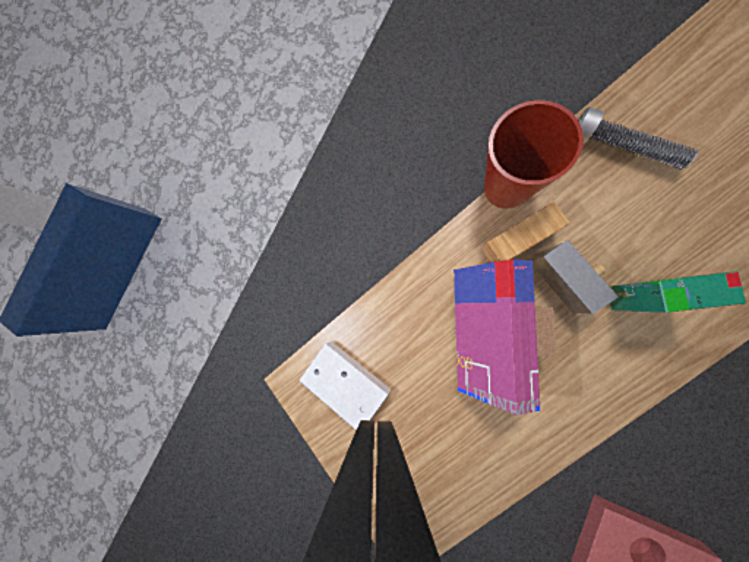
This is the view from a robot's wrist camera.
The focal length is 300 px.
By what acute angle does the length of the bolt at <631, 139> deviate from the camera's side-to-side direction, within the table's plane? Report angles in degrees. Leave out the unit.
27
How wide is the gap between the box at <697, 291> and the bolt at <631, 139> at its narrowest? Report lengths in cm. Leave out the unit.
10
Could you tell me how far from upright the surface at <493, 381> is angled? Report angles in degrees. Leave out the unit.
33
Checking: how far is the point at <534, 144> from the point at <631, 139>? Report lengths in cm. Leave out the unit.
10
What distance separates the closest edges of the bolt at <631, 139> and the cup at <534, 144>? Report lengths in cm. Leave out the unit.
5
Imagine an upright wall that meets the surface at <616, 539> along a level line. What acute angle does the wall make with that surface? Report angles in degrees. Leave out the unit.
90
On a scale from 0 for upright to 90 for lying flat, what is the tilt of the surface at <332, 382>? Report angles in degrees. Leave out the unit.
89
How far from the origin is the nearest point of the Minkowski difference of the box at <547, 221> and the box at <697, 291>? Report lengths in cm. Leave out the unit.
7
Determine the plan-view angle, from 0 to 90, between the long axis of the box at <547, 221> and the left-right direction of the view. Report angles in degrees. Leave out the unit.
31
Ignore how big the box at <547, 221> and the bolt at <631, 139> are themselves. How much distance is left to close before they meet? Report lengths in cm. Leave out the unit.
8
